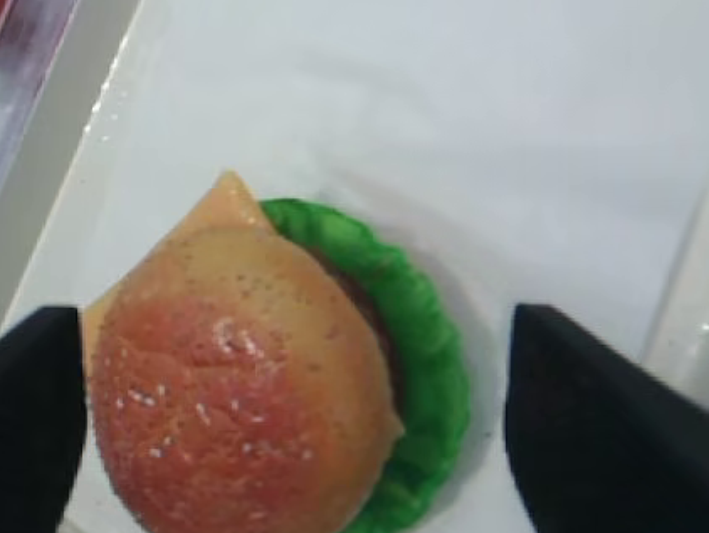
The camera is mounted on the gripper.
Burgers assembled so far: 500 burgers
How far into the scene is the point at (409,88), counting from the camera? The camera is separated from the point at (409,88) by 0.277 m.
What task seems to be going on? Assembling a toy burger.
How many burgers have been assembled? 500 burgers have been assembled so far.
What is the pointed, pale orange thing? It looks like a corner of a toy cheese slice.
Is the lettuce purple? No, it's bright green.
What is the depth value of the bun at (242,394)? From where the picture was taken, the bun at (242,394) is about 0.196 m away.
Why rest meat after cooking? To help it keep its juices.
